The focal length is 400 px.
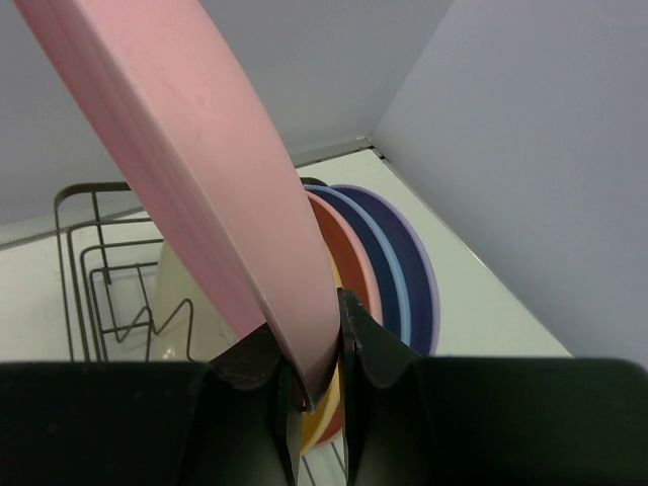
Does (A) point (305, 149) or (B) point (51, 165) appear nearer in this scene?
(B) point (51, 165)

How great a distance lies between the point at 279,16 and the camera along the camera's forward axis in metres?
0.41

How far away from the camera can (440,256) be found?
62.0 centimetres

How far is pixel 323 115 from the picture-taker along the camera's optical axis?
61.4 centimetres

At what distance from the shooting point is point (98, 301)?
14.35 inches

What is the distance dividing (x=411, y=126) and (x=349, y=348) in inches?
27.52

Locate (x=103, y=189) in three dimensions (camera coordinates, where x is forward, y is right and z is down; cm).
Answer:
(31.6, -17.3, -4.1)

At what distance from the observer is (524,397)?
0.03 meters

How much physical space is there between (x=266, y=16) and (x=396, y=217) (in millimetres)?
259

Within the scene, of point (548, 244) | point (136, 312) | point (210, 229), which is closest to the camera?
point (210, 229)

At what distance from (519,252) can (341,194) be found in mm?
486

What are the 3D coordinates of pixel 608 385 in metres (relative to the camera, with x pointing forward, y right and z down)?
(0.032, 0.023, 0.012)

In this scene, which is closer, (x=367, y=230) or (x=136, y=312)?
(x=367, y=230)

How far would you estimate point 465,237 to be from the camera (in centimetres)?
71.7

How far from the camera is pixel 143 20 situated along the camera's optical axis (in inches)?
2.57

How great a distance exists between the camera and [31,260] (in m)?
0.36

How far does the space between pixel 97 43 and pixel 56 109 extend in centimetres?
33.9

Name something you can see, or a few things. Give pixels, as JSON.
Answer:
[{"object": "cream plate", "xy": [172, 289]}]
